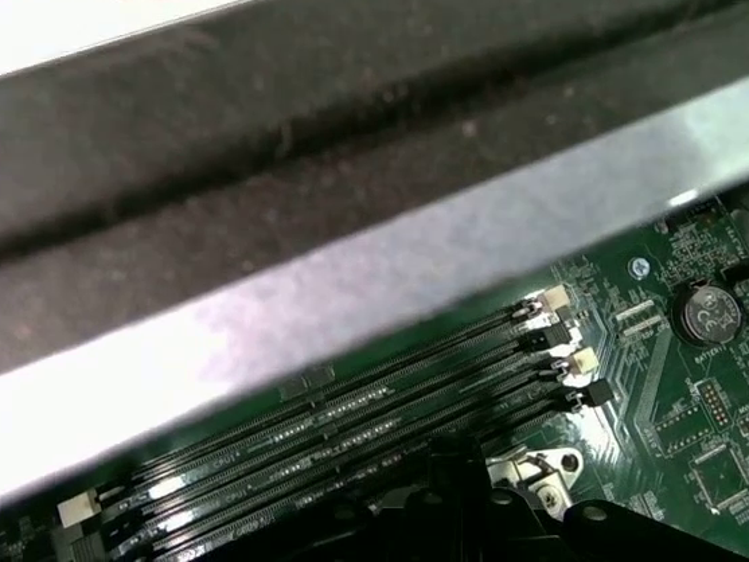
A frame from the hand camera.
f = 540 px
Input: What's the coin battery's width?
(a) 0.062 metres
(b) 0.038 metres
(c) 0.023 metres
Output: c
Input: Tell me how far into the scene the coin battery sits, measured from the camera.
(a) 0.180 metres
(b) 0.282 metres
Output: a
